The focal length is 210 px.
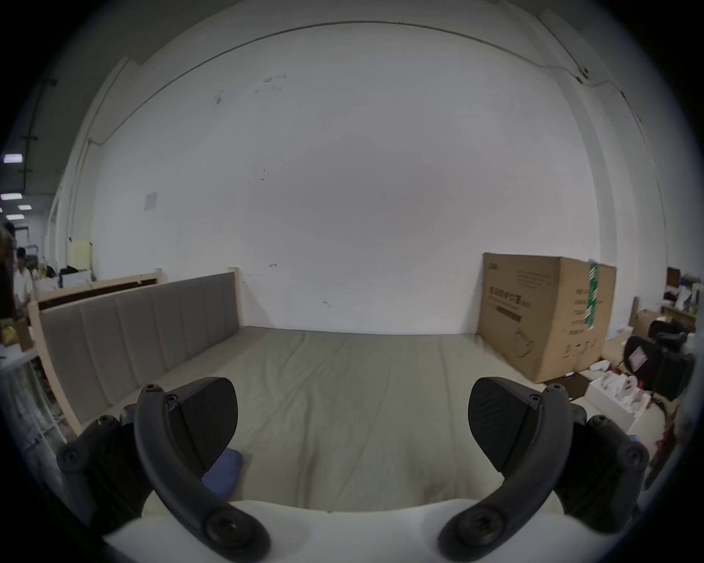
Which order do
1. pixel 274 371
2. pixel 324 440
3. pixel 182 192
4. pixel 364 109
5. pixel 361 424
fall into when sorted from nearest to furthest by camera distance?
pixel 324 440, pixel 361 424, pixel 274 371, pixel 364 109, pixel 182 192

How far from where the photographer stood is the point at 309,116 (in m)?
1.05

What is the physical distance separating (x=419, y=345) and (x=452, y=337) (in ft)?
0.86

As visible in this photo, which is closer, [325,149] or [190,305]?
[190,305]

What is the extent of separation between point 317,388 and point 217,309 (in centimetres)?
73.8

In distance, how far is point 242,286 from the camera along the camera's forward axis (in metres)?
1.24

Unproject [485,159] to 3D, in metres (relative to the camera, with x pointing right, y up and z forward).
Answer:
(0.846, 0.782, 1.002)

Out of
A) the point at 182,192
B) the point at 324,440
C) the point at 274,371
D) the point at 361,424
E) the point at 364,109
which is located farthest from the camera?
the point at 182,192

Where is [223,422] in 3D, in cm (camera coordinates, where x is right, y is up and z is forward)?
(-5.4, -5.8, 6.3)

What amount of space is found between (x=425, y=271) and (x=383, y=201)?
1.522 feet

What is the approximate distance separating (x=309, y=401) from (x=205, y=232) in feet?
4.33

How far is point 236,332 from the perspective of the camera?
3.644 ft

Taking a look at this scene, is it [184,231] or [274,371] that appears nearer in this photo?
[274,371]

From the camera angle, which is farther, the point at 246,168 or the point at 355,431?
the point at 246,168

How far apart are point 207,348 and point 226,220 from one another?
2.690 ft

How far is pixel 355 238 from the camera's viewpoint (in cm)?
114.5

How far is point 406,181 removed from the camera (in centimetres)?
107.7

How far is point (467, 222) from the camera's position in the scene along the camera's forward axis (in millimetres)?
1076

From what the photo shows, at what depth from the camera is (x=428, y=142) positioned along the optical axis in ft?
3.37

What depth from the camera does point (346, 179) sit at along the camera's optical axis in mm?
1102

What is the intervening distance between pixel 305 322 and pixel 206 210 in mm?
1064

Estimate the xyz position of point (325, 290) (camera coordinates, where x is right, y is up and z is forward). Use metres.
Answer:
(-0.153, -0.044, 1.196)

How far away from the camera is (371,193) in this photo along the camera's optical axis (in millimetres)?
1103
